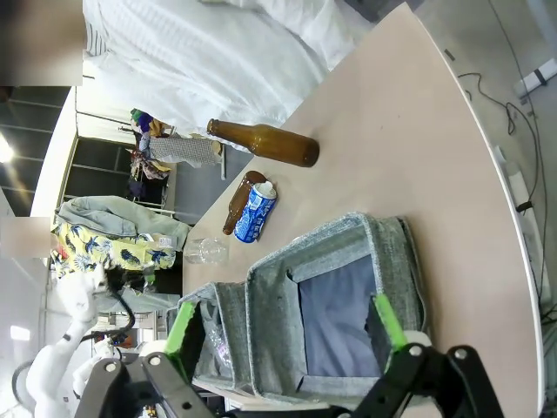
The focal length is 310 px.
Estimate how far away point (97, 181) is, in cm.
511.1
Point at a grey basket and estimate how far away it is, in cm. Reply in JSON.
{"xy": [387, 247], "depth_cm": 30.1}
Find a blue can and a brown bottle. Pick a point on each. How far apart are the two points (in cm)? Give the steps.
Blue can: pixel (262, 199), depth ≈ 61.8 cm
Brown bottle: pixel (271, 143), depth ≈ 49.3 cm
Offset across the image ≈ 8.8 cm
Depth offset = 61.8 - 49.3 = 12.5 cm
Straight-line distance = sqrt(offset across the image^2 + depth offset^2) = sqrt(8.8^2 + 12.5^2) = 15.3 cm
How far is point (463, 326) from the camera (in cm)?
26.9
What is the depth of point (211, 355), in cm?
77.2
